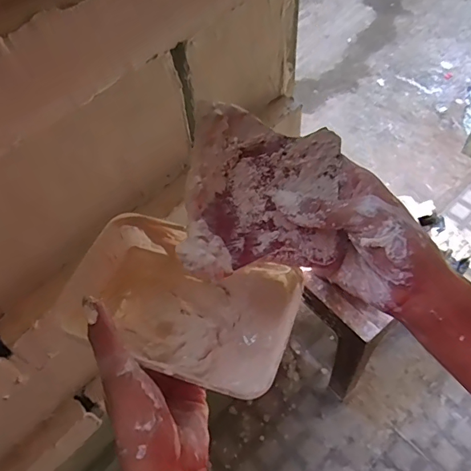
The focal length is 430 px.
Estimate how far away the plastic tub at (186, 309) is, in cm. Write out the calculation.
Opposite edges: (77, 267), (287, 345)
Physical size: about 17.7 cm
Size in pixels = sqrt((287 - 77)^2 + (345 - 267)^2) = 224 px
Depth = focal length * physical size / size in pixels = 430 * 17.7 / 224 = 34.0 cm
